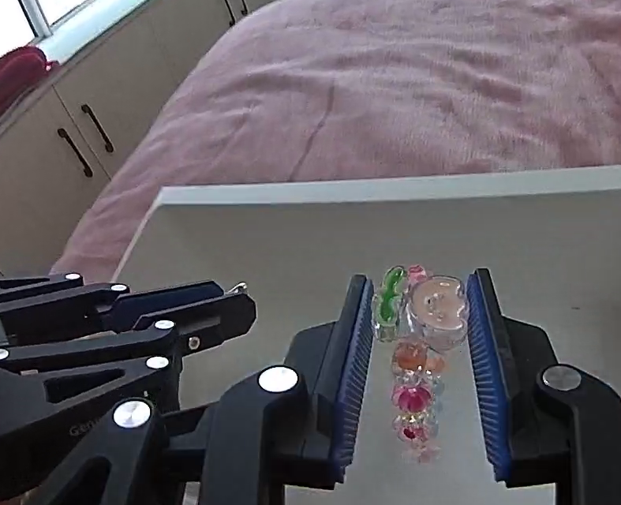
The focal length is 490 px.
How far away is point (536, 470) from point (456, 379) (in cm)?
20.5

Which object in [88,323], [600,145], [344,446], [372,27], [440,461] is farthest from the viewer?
[372,27]

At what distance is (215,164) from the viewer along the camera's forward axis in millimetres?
485

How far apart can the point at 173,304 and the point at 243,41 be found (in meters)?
0.559

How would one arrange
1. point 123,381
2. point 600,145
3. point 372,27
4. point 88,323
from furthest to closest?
point 372,27, point 600,145, point 88,323, point 123,381

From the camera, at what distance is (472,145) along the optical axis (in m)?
0.360

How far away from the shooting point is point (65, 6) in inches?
59.12

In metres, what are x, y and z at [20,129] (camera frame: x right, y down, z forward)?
(-0.607, -0.211, 0.845)

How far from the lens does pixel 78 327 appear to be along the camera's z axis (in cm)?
19.3

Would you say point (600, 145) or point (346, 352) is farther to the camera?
point (600, 145)

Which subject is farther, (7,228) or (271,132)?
(7,228)

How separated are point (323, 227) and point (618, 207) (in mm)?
146

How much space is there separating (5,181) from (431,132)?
2.773 feet

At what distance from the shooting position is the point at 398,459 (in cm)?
24.9

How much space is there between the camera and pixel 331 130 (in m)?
0.445

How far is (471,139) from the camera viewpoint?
0.366 meters

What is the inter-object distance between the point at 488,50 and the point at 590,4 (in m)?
0.128

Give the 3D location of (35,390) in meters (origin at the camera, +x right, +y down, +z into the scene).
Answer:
(-0.077, 0.041, 0.115)

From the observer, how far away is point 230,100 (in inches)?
22.25

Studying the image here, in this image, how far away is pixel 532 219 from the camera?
0.666 feet

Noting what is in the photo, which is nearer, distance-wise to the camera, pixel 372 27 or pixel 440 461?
pixel 440 461

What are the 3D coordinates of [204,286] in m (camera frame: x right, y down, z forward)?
(-0.050, 0.017, 0.227)
